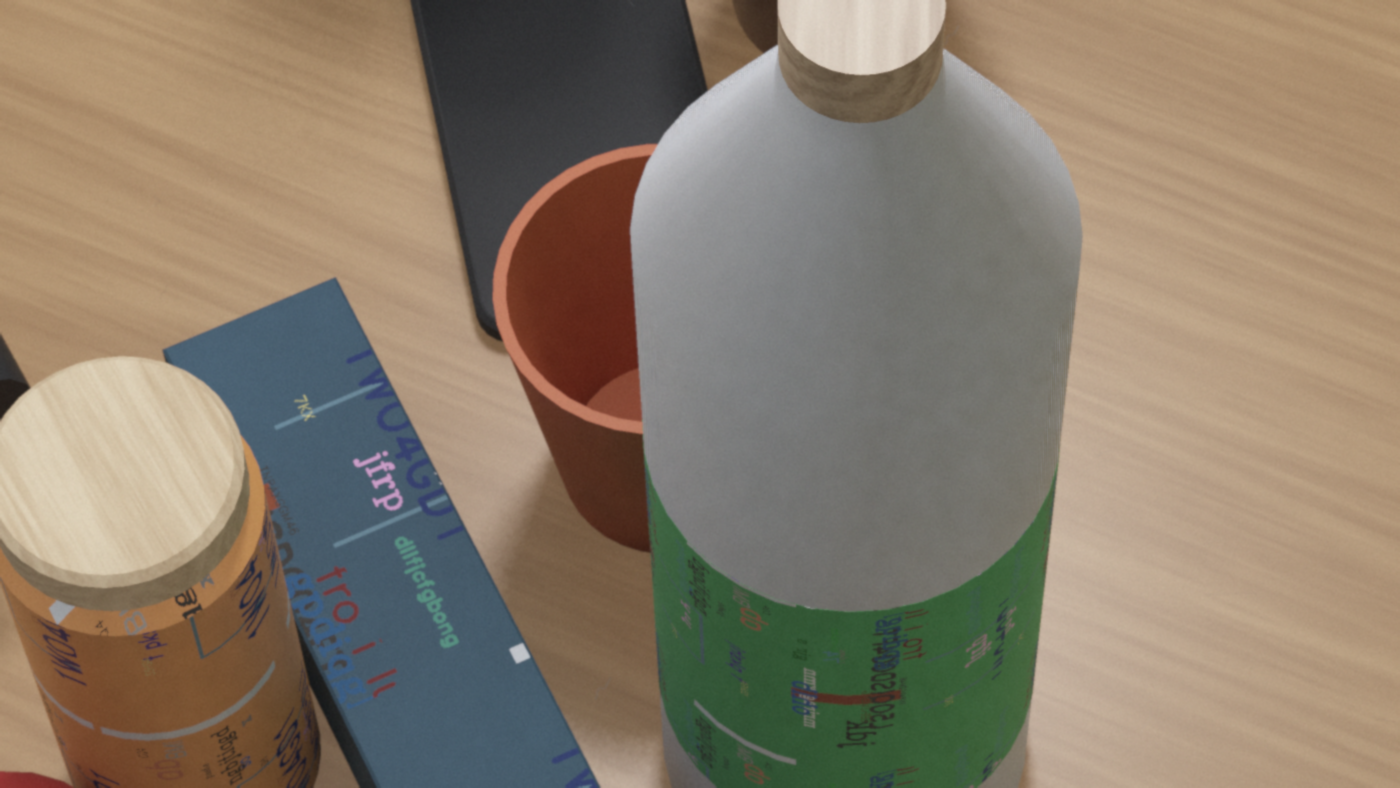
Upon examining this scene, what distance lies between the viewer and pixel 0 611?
42.03 inches

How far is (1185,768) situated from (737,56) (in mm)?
232

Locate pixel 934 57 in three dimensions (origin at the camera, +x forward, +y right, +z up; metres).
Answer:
(0.777, 0.042, 0.060)

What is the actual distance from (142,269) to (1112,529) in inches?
10.13

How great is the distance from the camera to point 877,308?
808 millimetres

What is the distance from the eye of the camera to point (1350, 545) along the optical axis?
1069 millimetres

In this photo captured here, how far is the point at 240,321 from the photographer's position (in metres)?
1.062

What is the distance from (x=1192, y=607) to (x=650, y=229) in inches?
10.75

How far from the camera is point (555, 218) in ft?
3.384

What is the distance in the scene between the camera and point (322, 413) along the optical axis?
104.9 centimetres

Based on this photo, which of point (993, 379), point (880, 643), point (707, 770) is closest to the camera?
point (993, 379)

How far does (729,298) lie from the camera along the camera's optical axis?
0.818 metres

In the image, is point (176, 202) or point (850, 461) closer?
point (850, 461)

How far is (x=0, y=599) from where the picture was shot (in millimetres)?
1069

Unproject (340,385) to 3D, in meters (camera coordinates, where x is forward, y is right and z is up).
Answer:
(1.053, -0.087, 0.002)

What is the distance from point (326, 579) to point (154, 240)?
0.134 m

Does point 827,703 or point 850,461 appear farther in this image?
point 827,703
